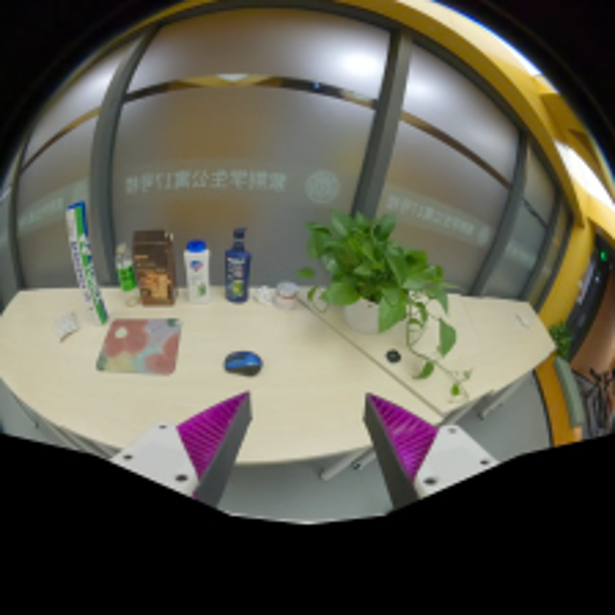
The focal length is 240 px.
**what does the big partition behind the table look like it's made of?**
It looks like frosted glass panels set in metal frames.

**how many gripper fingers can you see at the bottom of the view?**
There are two gripper fingers.

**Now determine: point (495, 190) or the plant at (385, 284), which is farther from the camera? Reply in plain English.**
Measured from the camera, the farther of point (495, 190) and the plant at (385, 284) is point (495, 190).

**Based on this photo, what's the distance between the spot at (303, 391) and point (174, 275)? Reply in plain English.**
The actual distance between the spot at (303, 391) and point (174, 275) is close to 52.6 centimetres.

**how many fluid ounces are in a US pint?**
There are 16 US fluid ounces in a US pint.

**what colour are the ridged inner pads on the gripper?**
magenta purple

